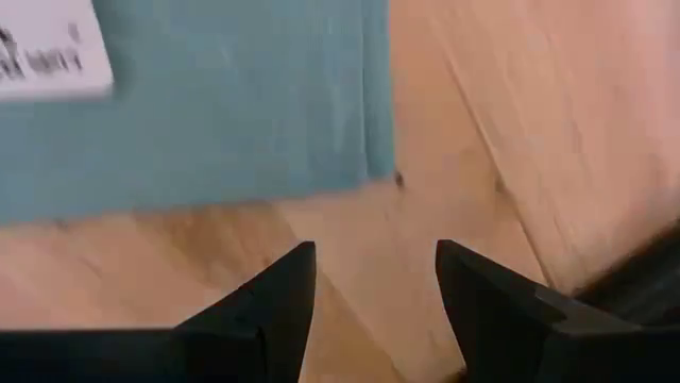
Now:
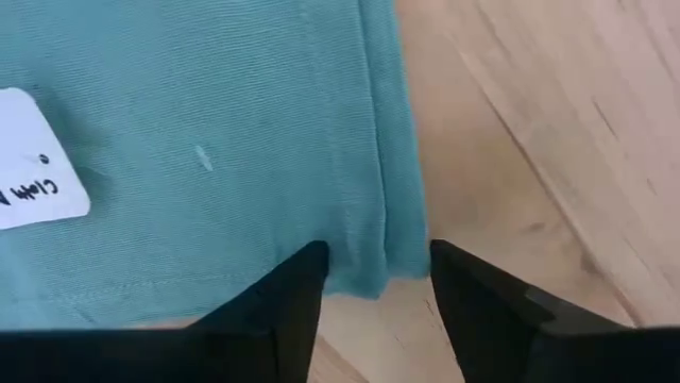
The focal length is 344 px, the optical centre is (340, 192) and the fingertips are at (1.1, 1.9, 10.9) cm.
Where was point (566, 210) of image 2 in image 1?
[488, 141]
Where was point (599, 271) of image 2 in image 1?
[506, 192]
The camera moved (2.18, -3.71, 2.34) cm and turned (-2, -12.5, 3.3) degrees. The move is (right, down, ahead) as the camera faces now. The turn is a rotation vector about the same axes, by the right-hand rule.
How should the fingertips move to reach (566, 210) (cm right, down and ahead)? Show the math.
Match in image 1: (488, 141)
Lens distortion: small
Without the rotation = (488, 141) rotated by (2, 12.5, -3.3) degrees = (585, 109)
Disparity in y = 109 − 210 = -101 px
Pixels from centre = 109 − 192 = -83 px
Depth = (focal length × move down − pixels from centre × move ahead) ÷ disparity = (344 × (-3.71) − (-83) × 2.34) ÷ (-101) = (-1276.24 − (-194.22)) ÷ (-101) = -1082.02 ÷ (-101) = 10.7 cm
Right of the camera = (x − centre x) × depth ÷ focal length = (566 − 340) × 10.7 ÷ 344 = 7.0 cm
Down from the camera = (y − centre y) × depth ÷ focal length = (210 − 192) × 10.7 ÷ 344 = 0.6 cm
From the fingertips = (right, down, depth) − fingertips = (7.0, 0.6, 10.7) − (1.1, 1.9, 10.9) = (5.9, -1.3, -0.2) cm
Between the fingers? no
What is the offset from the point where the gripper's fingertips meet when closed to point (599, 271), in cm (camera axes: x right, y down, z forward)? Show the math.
Match in image 1: (506, 192)
Lens distortion: small
Without the rotation = (506, 192) rotated by (2, 12.5, -3.3) degrees = (611, 166)
Disparity in y = 166 − 271 = -105 px
Pixels from centre = 166 − 192 = -26 px
Depth = (focal length × move down − pixels from centre × move ahead) ÷ disparity = (344 × (-3.71) − (-26) × 2.34) ÷ (-105) = (-1276.24 − (-60.84)) ÷ (-105) = -1215.4 ÷ (-105) = 11.6 cm
Right of the camera = (x − centre x) × depth ÷ focal length = (599 − 340) × 11.6 ÷ 344 = 8.7 cm
Down from the camera = (y − centre y) × depth ÷ focal length = (271 − 192) × 11.6 ÷ 344 = 2.7 cm
From the fingertips = (right, down, depth) − fingertips = (8.7, 2.7, 11.6) − (1.1, 1.9, 10.9) = (7.6, 0.8, 0.7) cm
Between the fingers? no
